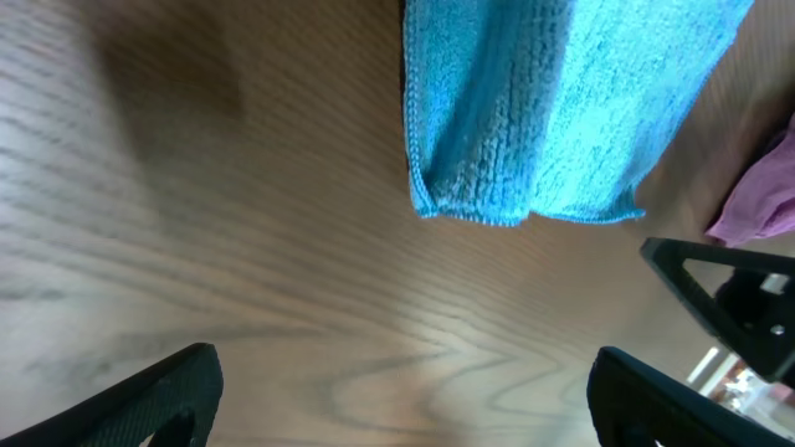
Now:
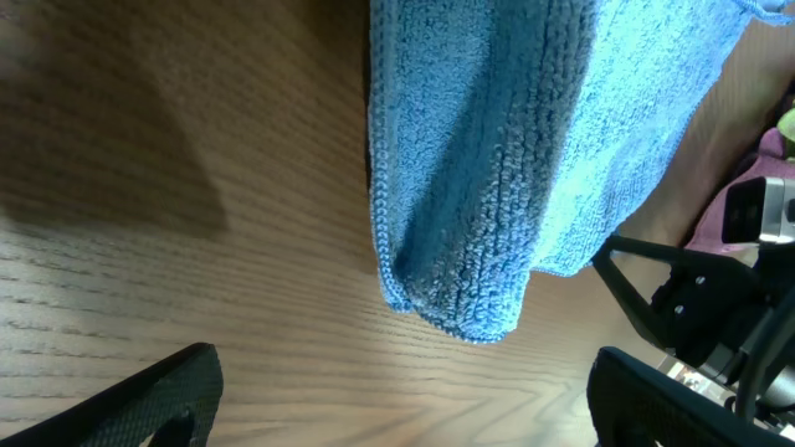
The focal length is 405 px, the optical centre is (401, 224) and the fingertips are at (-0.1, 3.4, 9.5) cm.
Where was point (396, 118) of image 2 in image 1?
[426, 41]
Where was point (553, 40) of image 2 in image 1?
out of view
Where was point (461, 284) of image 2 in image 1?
[479, 174]
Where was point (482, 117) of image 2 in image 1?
[497, 42]
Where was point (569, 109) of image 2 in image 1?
[568, 25]
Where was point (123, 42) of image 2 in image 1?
out of view
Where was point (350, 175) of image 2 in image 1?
[388, 92]
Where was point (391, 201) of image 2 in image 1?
[421, 117]
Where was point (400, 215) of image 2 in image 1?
[428, 133]
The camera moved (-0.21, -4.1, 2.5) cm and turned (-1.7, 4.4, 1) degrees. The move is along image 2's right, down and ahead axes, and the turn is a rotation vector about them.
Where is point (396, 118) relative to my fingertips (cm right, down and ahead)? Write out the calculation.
Same point in image 1: (426, 41)
Lens distortion: small
With the camera's turn undone = (426, 41) rotated by (1.7, -4.4, -1) degrees = (392, 26)
Parallax in y = 26 − 118 = -92 px
Pixels from centre = 26 − 224 = -198 px
Depth = (focal length × move down − pixels from centre × move ahead) ÷ parallax = (405 × (-4.1) − (-198) × 2.5) ÷ (-92) = (-1660.5 − (-495)) ÷ (-92) = -1165.5 ÷ (-92) = 12.7 cm
Right of the camera = (x − centre x) × depth ÷ focal length = (396 − 401) × 12.7 ÷ 405 = -0.2 cm
Down from the camera = (y − centre y) × depth ÷ focal length = (118 − 224) × 12.7 ÷ 405 = -3.3 cm
From the fingertips = (right, down, depth) − fingertips = (-0.2, -3.3, 12.7) − (-0.1, 3.4, 9.5) = (-0.1, -6.7, 3.2) cm
Between the fingers? no
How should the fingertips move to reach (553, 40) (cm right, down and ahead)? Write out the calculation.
Same point in image 1: out of view, so can't triangulate
Estimated depth ≈ 11.0 cm
Right of the camera = (x − centre x) × depth ÷ focal length = (553 − 401) × 11.0 ÷ 405 = 4.1 cm
Down from the camera = (y − centre y) × depth ÷ focal length = (40 − 224) × 11.0 ÷ 405 = -5.0 cm
From the fingertips = (right, down, depth) − fingertips = (4.1, -5.0, 11.0) − (-0.1, 3.4, 9.5) = (4.2, -8.4, 1.5) cm
Between the fingers? no
